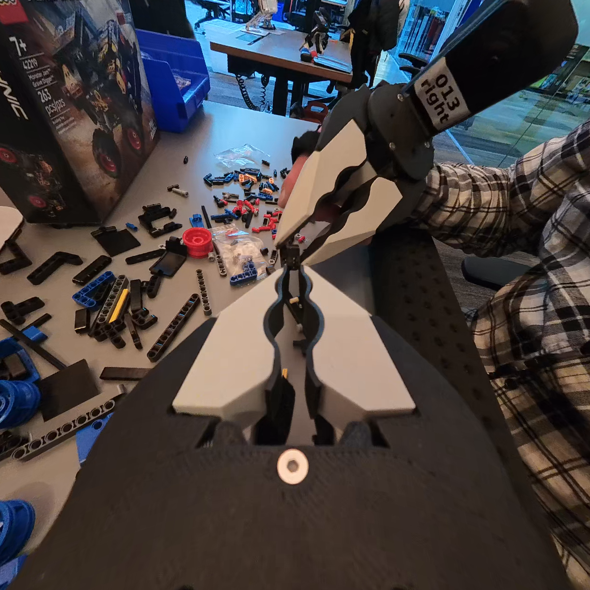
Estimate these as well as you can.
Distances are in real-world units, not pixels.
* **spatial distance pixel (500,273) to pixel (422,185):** 39.3 centimetres
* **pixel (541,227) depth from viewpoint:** 29.6 centimetres
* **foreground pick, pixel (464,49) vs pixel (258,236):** pixel (464,49)
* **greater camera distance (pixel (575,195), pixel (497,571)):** pixel (575,195)
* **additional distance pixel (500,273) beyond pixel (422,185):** 26.7 centimetres
